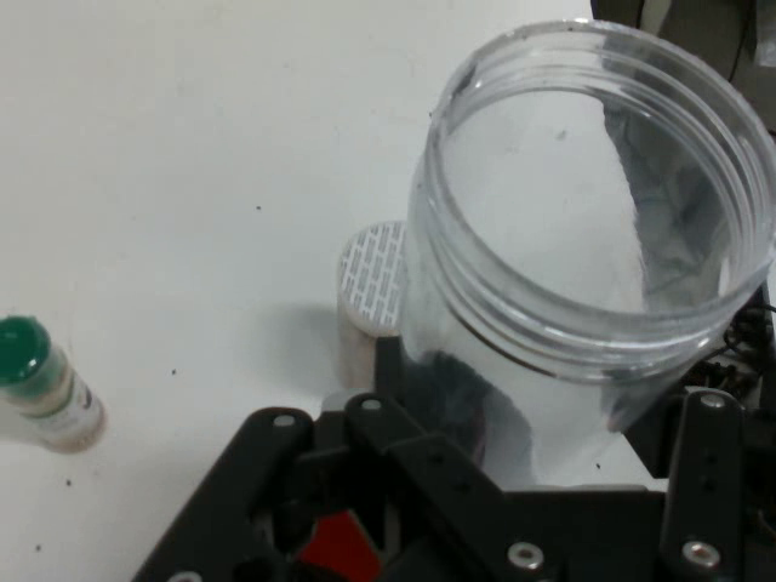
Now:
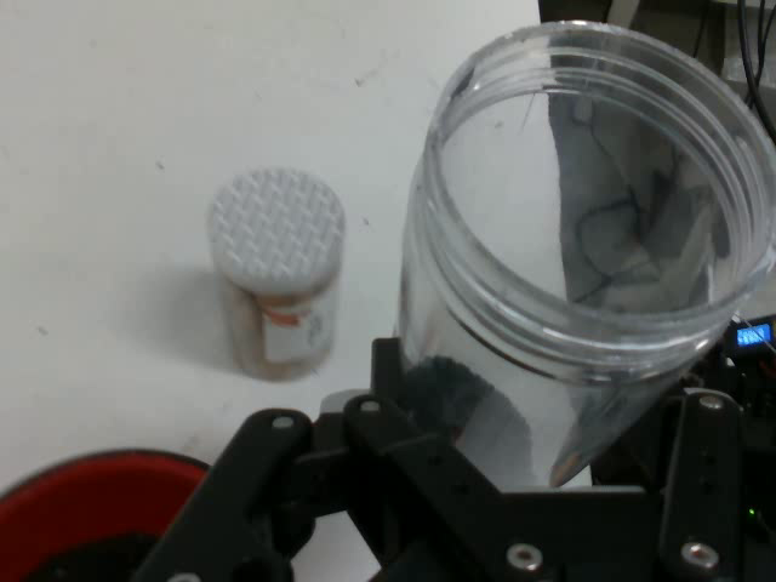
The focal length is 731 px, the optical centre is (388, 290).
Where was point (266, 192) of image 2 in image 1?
[384, 245]
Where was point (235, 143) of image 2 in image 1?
[324, 183]
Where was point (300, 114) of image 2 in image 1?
[380, 151]
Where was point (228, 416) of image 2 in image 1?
hidden
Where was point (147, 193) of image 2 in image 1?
[250, 236]
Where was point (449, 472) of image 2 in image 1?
on the gripper
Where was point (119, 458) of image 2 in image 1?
hidden
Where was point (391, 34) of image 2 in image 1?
[456, 66]
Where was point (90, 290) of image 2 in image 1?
[210, 330]
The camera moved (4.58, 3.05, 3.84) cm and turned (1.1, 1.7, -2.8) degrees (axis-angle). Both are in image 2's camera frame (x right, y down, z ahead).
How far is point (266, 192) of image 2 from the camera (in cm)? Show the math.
Same point in image 1: (384, 245)
Lens distortion: small
Without the rotation = (384, 245) rotated by (-1.1, -1.7, 2.8) degrees = (364, 258)
Shift in x = 364 − 266 = 98 px
Pixels from centre = 364 − 388 = -24 px
Depth = (focal length × move right − pixels from centre × move ahead) ÷ shift = (731 × 4.58 − (-24) × 3.84) ÷ 98 = (3347.98 − (-92.16)) ÷ 98 = 3440.14 ÷ 98 = 35.1 cm
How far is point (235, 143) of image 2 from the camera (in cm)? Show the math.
Same point in image 1: (324, 183)
Lens distortion: small
Without the rotation = (324, 183) rotated by (-1.1, -1.7, 2.8) degrees = (307, 193)
Shift in x = 307 − 235 = 72 px
Pixels from centre = 307 − 388 = -81 px
Depth = (focal length × move right − pixels from centre × move ahead) ÷ shift = (731 × 4.58 − (-81) × 3.84) ÷ 72 = (3347.98 − (-311.04)) ÷ 72 = 3659.02 ÷ 72 = 50.8 cm
